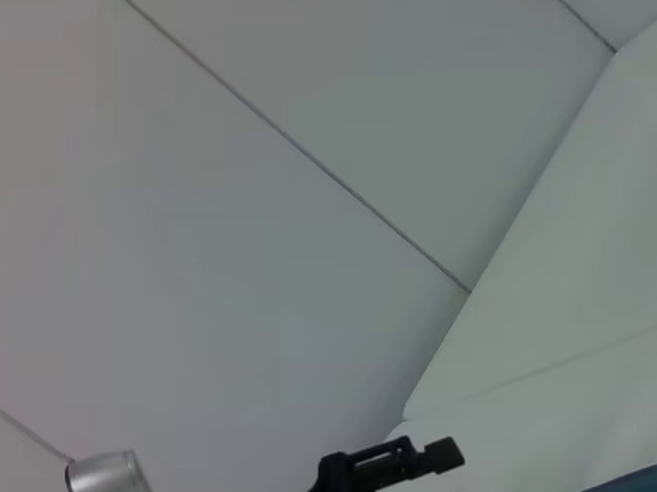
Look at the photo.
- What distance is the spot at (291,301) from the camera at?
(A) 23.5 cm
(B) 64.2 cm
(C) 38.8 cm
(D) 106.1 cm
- D
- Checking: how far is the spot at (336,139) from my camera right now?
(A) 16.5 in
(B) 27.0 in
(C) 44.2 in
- C
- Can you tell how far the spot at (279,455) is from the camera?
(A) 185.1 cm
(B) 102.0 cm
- B
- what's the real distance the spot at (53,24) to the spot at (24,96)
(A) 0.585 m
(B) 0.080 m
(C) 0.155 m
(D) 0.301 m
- B
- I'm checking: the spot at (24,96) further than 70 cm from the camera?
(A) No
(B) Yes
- B
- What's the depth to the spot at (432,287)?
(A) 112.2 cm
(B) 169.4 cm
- A
